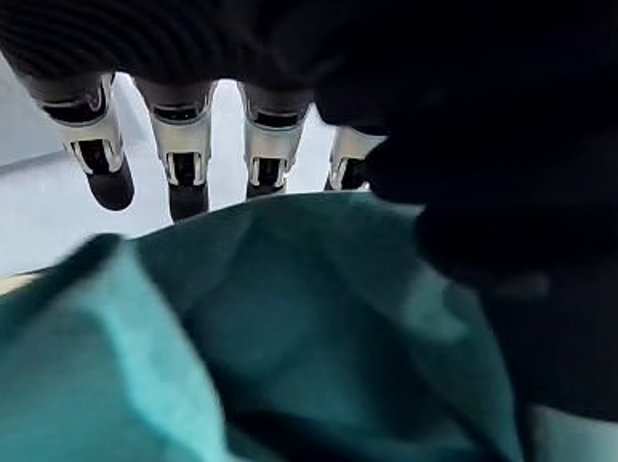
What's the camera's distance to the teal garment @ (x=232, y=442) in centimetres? 10.3 centimeters
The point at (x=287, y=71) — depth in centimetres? 7.8 centimeters
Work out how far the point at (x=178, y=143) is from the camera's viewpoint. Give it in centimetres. 17.8 centimeters
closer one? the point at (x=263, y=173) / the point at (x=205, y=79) the point at (x=205, y=79)
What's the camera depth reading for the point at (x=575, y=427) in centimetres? 7.0 centimeters
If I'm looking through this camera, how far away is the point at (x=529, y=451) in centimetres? 7.6 centimeters
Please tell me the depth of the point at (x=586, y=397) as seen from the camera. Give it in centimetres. 6.7 centimeters
